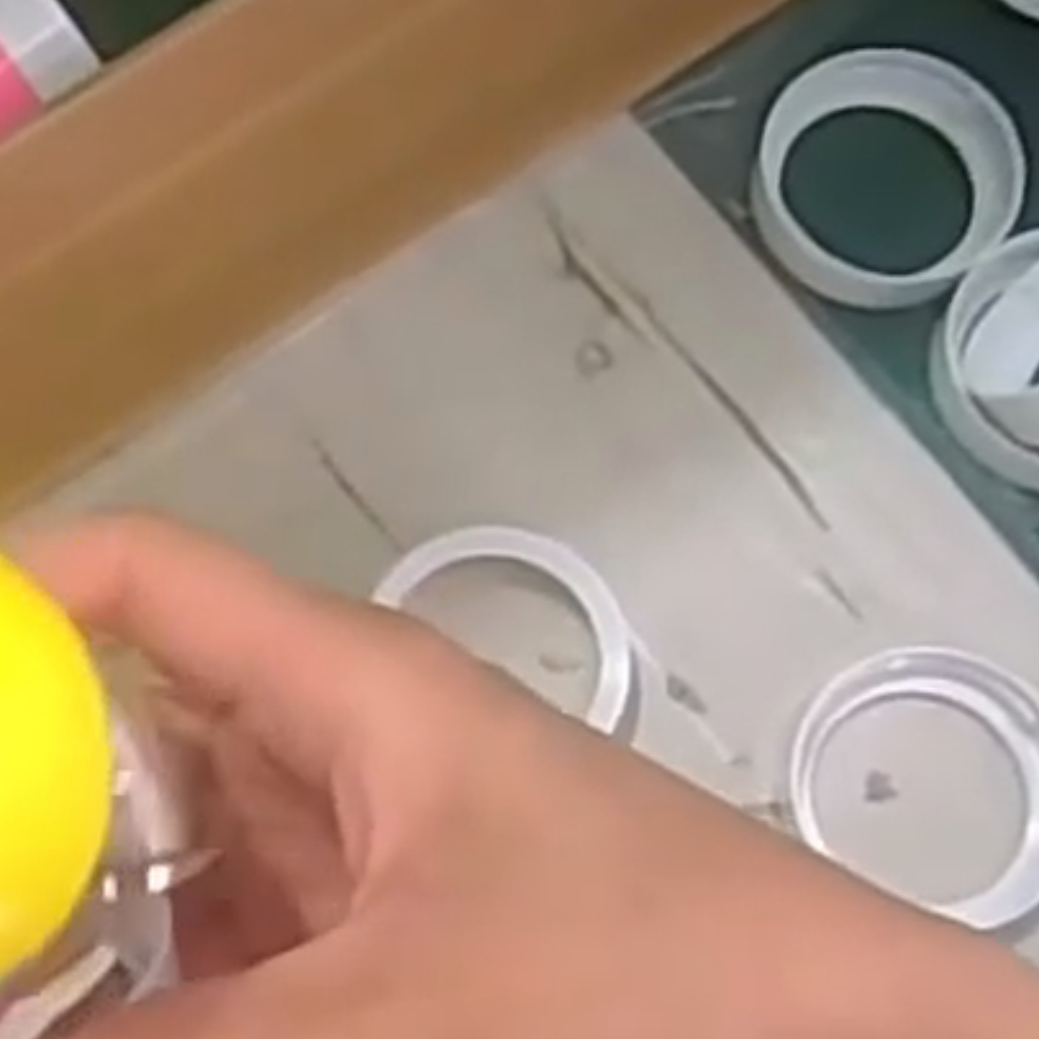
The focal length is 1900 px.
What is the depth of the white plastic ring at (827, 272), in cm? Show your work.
Edge pixels: (750, 179), (1026, 179)
Physical size ≈ 5.9 cm
Apparent size = 1026 - 750 = 276 px
Distance = focal length × physical size / apparent size = 1900 × 5.9 / 276 = 40.6 cm
